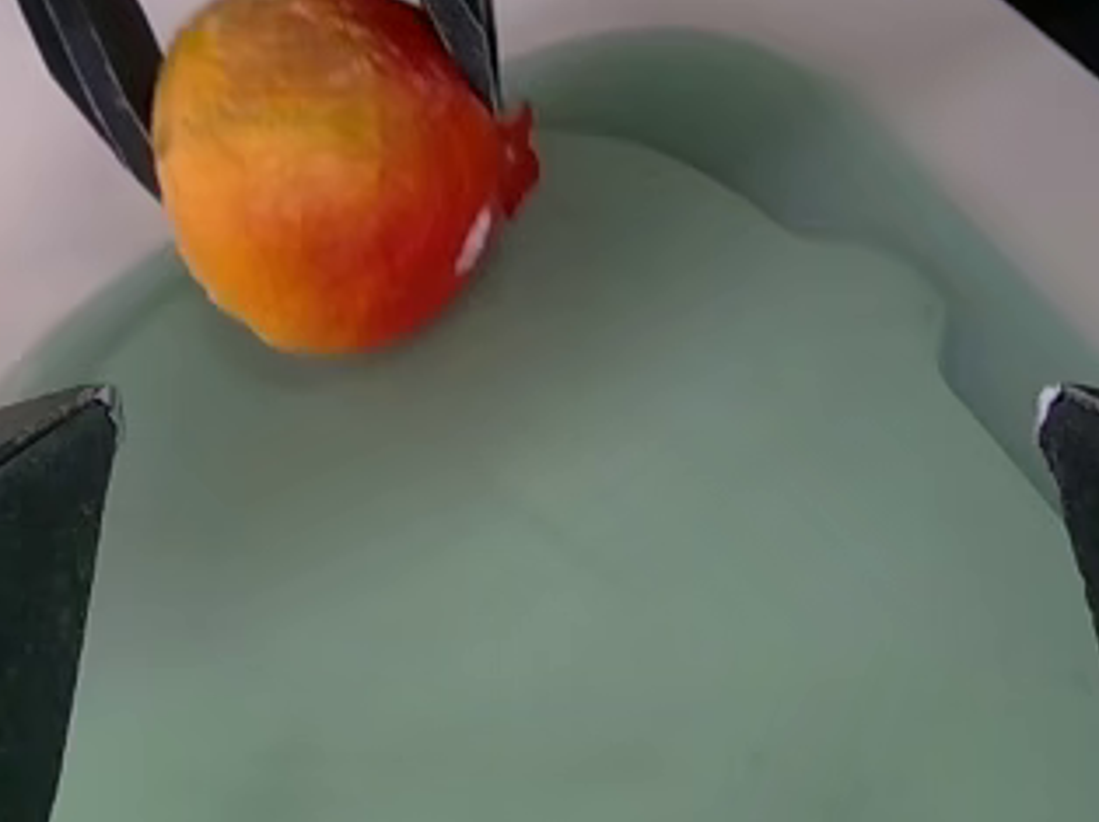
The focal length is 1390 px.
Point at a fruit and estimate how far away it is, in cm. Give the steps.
Location: (341, 183)
Opposite edges: (184, 28), (456, 291)
Size in pixels = sqrt((456 - 184)**2 + (291 - 28)**2) = 378 px
Real size ~ 6.7 cm
Distance from the camera = focal length * real size / size in pixels = 1390 * 6.7 / 378 = 24.6 cm
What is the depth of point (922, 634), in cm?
19.4
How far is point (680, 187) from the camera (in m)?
0.26
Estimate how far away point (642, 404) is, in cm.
23.6
